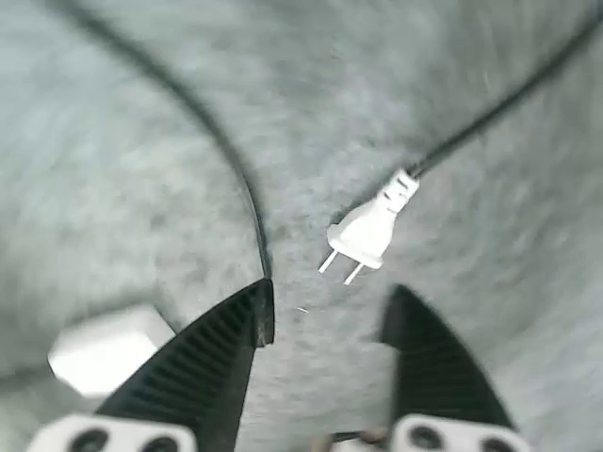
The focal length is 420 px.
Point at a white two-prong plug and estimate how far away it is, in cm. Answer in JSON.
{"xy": [363, 234], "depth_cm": 17.6}
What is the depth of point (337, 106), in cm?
14.7
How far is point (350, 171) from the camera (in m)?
0.162
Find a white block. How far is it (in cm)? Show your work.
Location: (95, 355)
Edge pixels: (64, 382), (151, 306)
Span in the image = sqrt((151 - 64)^2 + (382 - 306)^2) = 116 px
Real span ≈ 5.3 cm
Depth = focal length * real span / span in the image = 420 * 5.3 / 116 = 19.2 cm
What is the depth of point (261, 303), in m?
0.119
